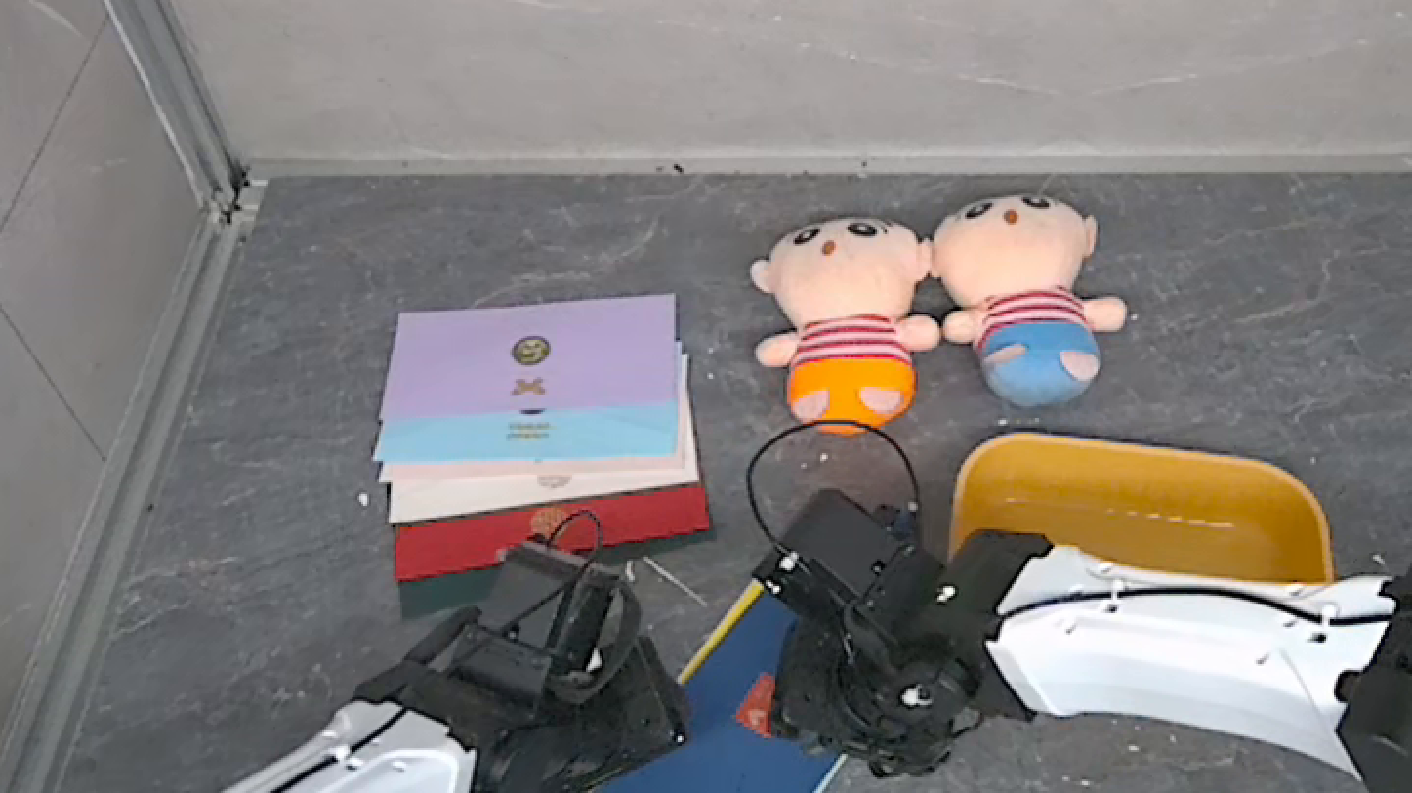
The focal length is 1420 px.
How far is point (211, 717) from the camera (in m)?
0.92
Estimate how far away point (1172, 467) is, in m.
0.97
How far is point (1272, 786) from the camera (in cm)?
89.2
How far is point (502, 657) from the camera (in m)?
0.70
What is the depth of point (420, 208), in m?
1.21
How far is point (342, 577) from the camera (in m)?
0.99
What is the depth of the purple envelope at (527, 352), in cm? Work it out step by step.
Endpoints: (382, 361), (672, 343)
Physical size ≈ 22.5 cm
Size in pixels = √((672 − 382)² + (361 − 343)²) = 291 px
Distance = focal length × physical size ÷ size in pixels = 1420 × 22.5 ÷ 291 = 109.8 cm
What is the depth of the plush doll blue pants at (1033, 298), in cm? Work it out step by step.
Endpoints: (1033, 190), (1033, 407)
Physical size ≈ 16.6 cm
Size in pixels = 407 − 190 = 217 px
Distance = focal length × physical size ÷ size in pixels = 1420 × 16.6 ÷ 217 = 108.6 cm
